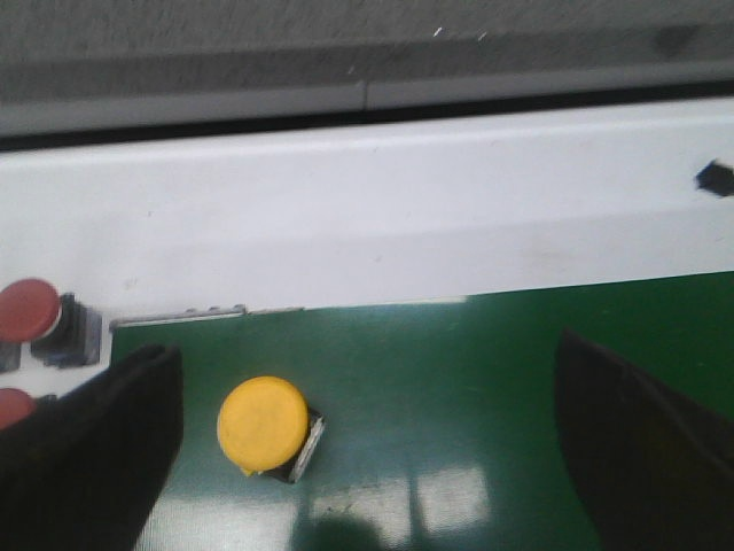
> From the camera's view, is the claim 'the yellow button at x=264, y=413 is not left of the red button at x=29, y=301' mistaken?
No.
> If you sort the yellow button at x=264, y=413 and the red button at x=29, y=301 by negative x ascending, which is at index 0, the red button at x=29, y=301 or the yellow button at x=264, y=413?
The yellow button.
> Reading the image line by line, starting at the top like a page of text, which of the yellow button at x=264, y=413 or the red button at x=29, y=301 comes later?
The yellow button.
